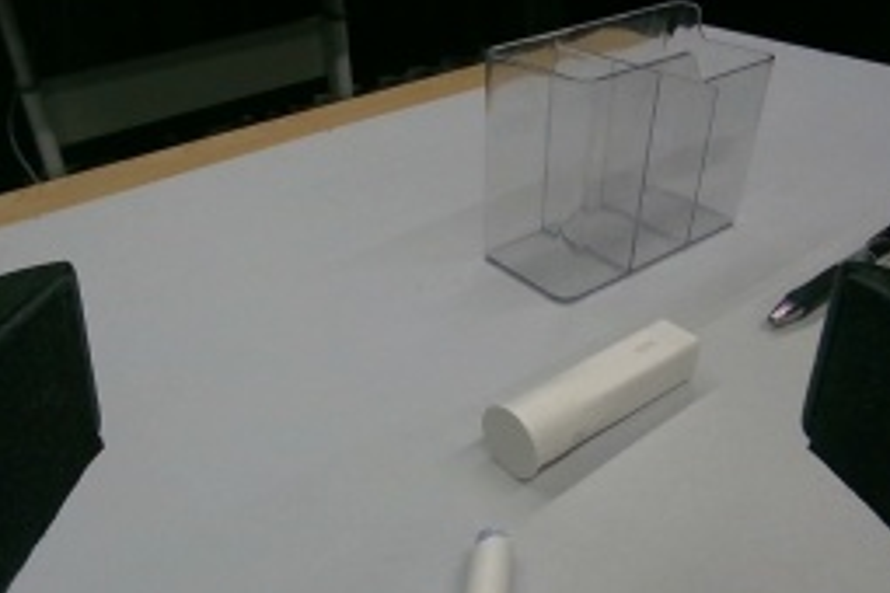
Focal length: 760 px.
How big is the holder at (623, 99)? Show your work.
Physical size: about 13.0 cm
Opposite edges: (629, 15), (629, 273)
Size in pixels = 273 - 15 = 258 px
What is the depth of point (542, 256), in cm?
34.6
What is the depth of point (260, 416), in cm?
29.5
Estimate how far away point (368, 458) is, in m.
0.273
